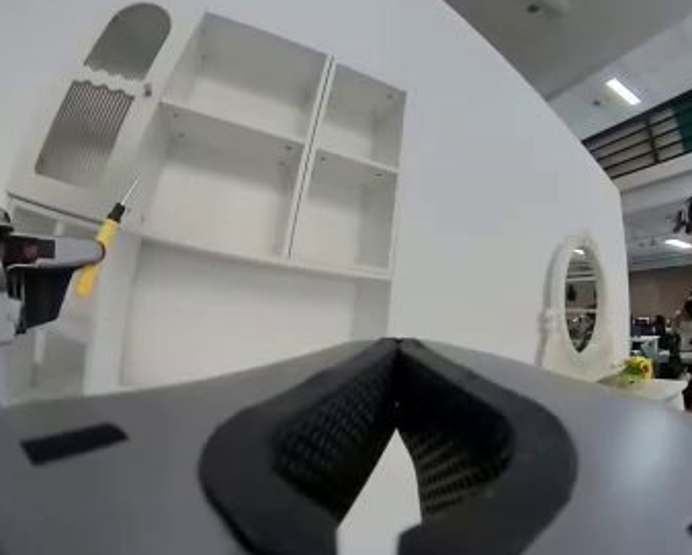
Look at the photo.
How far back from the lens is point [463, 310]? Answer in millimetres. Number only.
1175
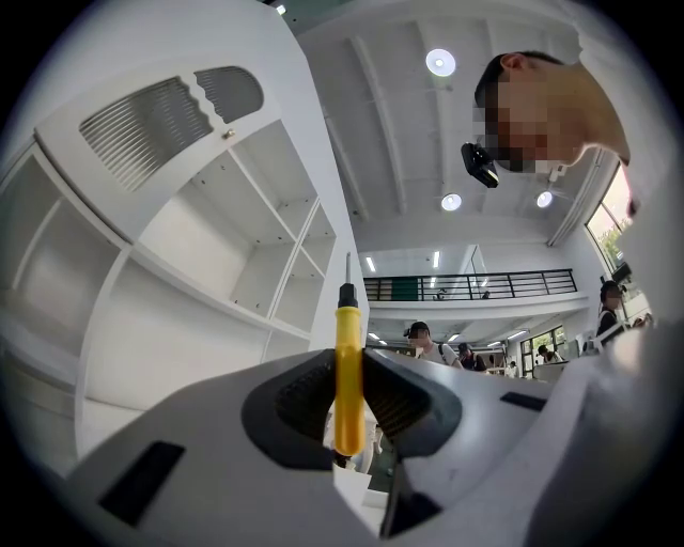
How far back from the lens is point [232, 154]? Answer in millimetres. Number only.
319
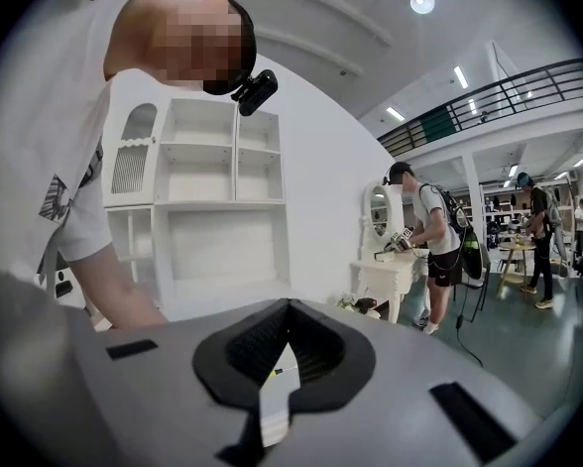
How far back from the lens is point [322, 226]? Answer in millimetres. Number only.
1228
